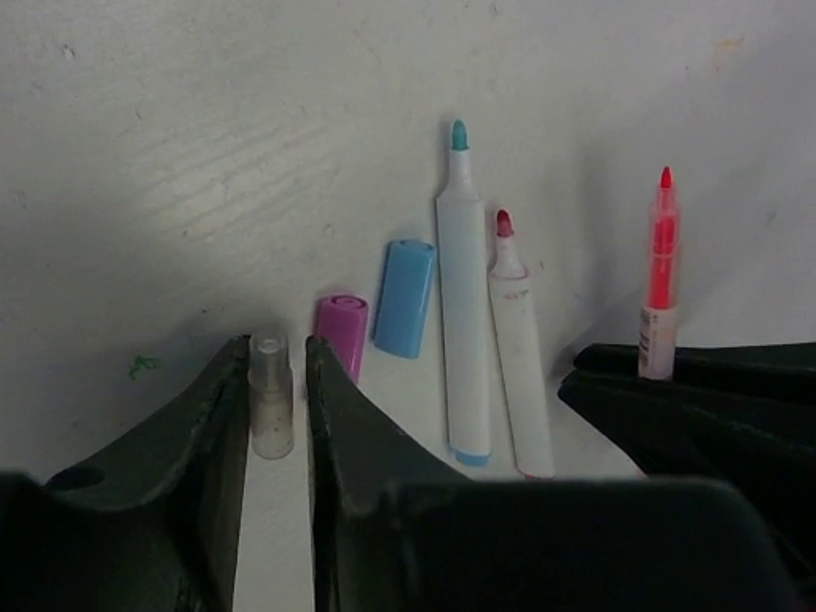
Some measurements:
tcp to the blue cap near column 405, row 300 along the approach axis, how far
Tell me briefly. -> The blue cap near column 405, row 300: 0.017 m.
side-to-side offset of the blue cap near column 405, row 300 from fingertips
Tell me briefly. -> Estimate: 0.031 m right.
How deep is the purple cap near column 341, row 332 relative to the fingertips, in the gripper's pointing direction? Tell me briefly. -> About 0.007 m.
